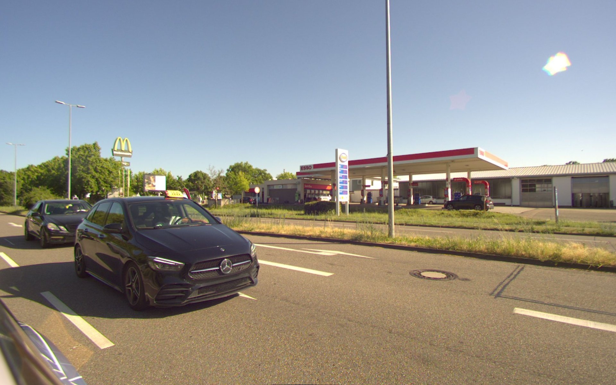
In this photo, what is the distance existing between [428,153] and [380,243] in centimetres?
2743

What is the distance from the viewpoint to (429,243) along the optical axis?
8.75m

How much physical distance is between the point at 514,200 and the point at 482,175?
7.34m

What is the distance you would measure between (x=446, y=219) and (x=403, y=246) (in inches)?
685

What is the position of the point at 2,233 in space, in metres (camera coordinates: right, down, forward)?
(-14.17, 1.92, 15.09)

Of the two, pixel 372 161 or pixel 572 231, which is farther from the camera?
pixel 372 161

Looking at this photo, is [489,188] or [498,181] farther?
[498,181]

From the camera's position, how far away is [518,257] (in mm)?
7124

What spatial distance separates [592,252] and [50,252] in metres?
13.5

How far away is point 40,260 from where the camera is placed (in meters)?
8.02

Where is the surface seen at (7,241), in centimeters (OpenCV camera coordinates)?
(-1102, 181, 1192)

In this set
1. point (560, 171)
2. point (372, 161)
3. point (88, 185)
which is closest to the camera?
point (372, 161)

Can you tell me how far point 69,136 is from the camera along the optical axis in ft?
98.5

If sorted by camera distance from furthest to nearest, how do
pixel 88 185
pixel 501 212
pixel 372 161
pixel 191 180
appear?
1. pixel 88 185
2. pixel 191 180
3. pixel 372 161
4. pixel 501 212

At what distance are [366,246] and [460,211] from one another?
23.8 m

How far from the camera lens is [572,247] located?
278 inches

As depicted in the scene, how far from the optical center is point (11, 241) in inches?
473

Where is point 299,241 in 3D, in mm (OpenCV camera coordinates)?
(-130, 1637, 10857)

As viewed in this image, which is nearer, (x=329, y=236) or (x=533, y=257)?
(x=533, y=257)

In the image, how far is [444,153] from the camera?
32761 mm

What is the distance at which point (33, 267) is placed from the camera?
23.5 feet

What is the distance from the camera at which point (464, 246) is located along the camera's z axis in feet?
26.5

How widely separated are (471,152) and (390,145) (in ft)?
83.5
